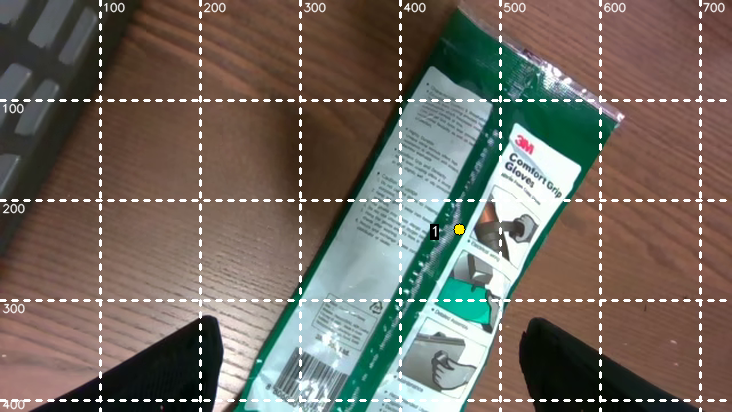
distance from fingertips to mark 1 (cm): 15.1
